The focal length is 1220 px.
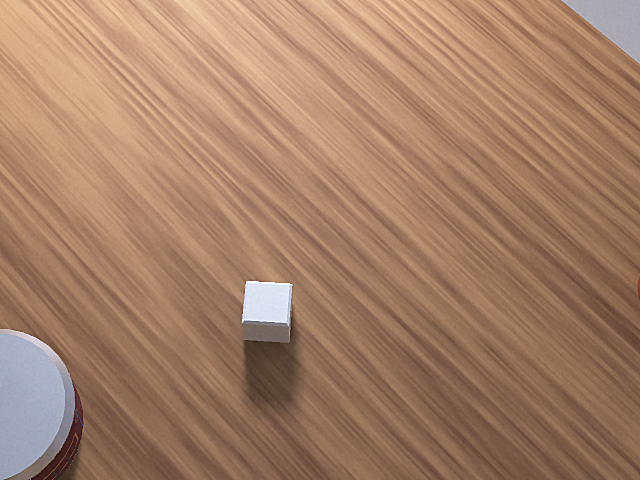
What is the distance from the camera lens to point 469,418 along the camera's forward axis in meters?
0.628

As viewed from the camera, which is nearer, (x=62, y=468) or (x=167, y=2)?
(x=62, y=468)

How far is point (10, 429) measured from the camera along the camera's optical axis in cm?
58.4

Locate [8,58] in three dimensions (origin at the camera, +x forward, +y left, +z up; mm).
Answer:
(726, 185, 108)

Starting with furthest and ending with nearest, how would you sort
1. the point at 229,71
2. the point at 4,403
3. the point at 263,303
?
1. the point at 229,71
2. the point at 263,303
3. the point at 4,403

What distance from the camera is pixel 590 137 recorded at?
0.708 metres

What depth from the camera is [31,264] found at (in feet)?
2.177

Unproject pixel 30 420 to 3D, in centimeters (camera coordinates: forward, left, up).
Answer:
(58.7, 13.9, -8.7)

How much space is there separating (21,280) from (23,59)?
146 mm

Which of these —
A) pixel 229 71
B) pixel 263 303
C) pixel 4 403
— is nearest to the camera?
pixel 4 403

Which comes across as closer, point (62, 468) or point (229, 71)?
point (62, 468)

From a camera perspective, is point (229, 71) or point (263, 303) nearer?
point (263, 303)

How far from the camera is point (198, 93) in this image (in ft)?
2.352

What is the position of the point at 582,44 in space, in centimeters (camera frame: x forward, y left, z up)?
(73.8, -15.9, 11.8)

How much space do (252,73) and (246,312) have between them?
0.167 meters

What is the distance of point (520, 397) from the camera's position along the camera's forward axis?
2.079ft

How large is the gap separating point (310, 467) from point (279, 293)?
0.090 meters

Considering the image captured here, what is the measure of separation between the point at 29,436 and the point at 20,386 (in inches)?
1.03

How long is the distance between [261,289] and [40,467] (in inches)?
5.57

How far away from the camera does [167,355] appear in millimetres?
641

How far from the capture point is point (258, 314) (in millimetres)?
626

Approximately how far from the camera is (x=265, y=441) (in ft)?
2.035

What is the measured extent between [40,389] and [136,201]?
0.134m
